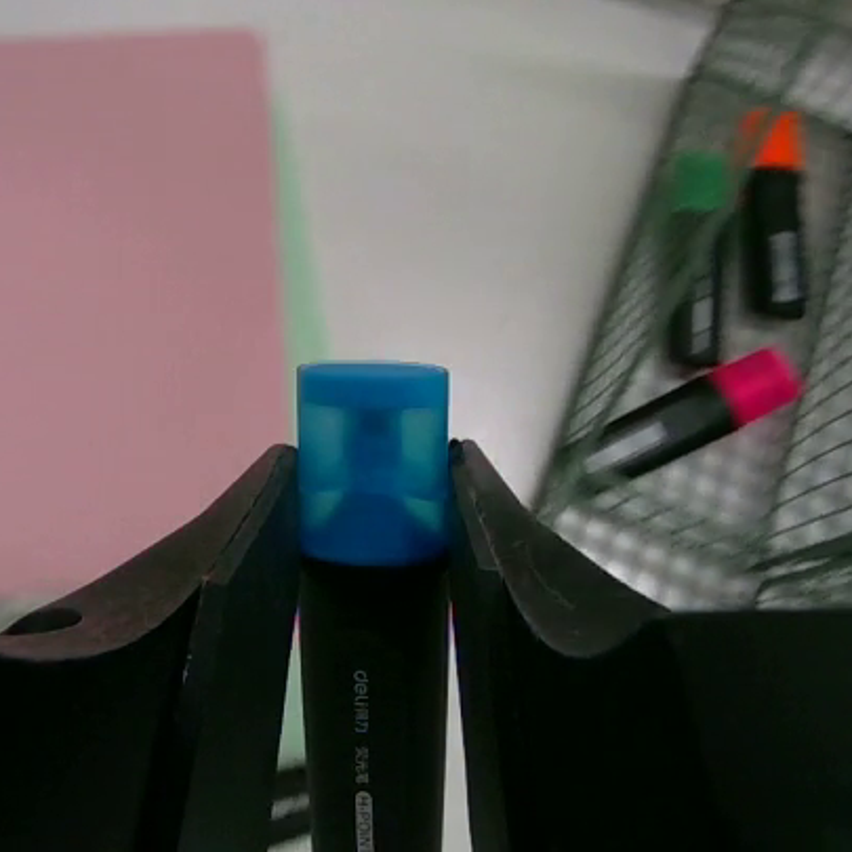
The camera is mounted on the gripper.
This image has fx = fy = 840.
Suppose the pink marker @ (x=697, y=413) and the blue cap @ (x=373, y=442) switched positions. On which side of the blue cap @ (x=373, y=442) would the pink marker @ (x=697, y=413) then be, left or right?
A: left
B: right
A: left
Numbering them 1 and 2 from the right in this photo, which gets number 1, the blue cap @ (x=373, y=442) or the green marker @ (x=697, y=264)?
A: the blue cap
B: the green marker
B: the green marker
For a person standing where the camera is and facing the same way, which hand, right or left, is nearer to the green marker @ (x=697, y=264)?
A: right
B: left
A: right
